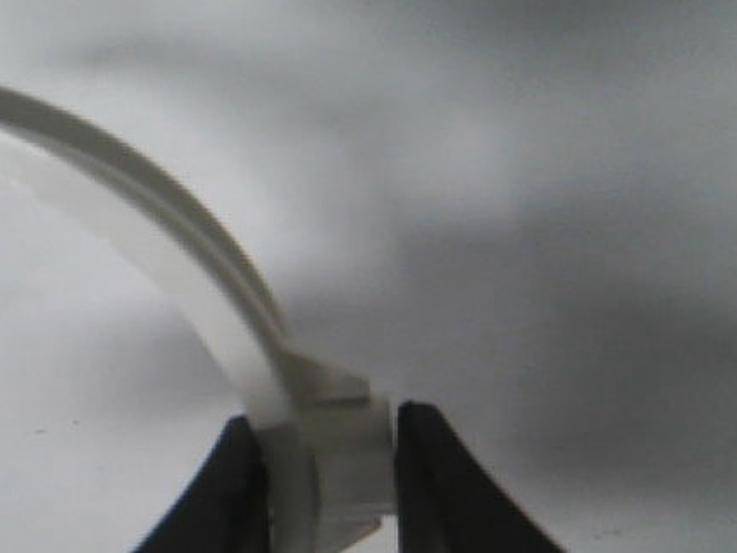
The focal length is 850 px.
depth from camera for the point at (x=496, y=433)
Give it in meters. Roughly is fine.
Estimated at 0.18m.
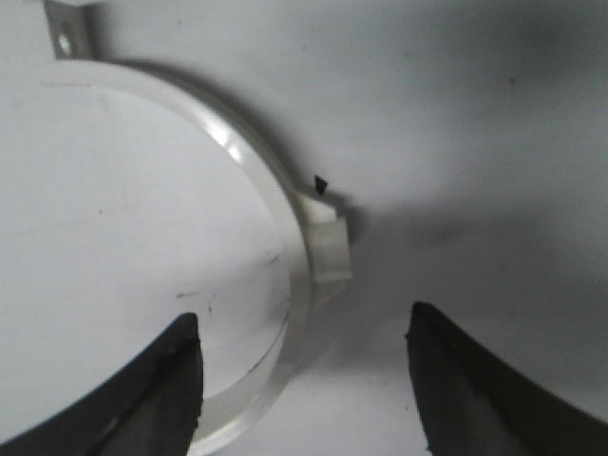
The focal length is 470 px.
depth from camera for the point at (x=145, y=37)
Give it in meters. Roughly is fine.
Estimated at 0.14m.
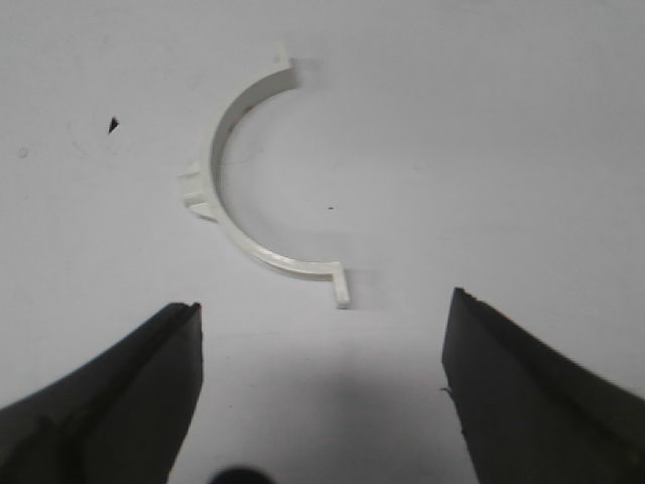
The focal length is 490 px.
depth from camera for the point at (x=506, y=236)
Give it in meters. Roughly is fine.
Estimated at 0.27m.
